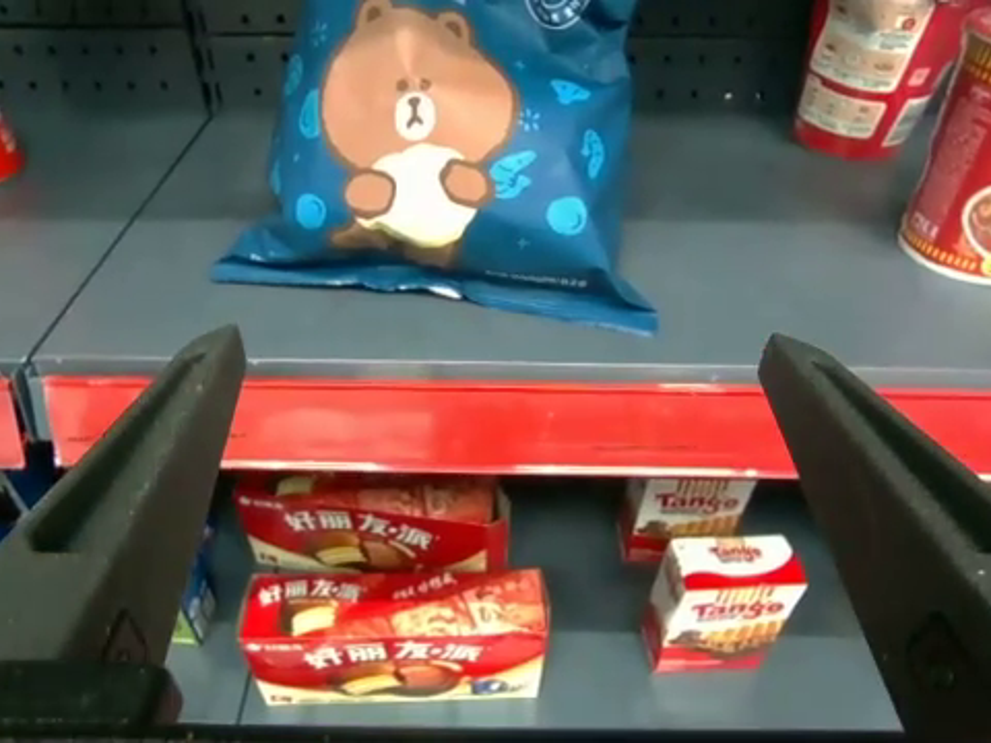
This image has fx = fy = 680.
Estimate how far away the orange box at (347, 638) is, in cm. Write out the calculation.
True span ≈ 22.9 cm
Opposite edges: (240, 640), (545, 635)
Apparent span = √((545 - 240)² + (640 - 635)²) = 305 px
Distance from the camera = focal length · true span / apparent span = 680 · 22.9 / 305 = 51.1 cm
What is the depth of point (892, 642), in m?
0.087
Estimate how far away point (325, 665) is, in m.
0.523
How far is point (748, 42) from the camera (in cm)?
47.6
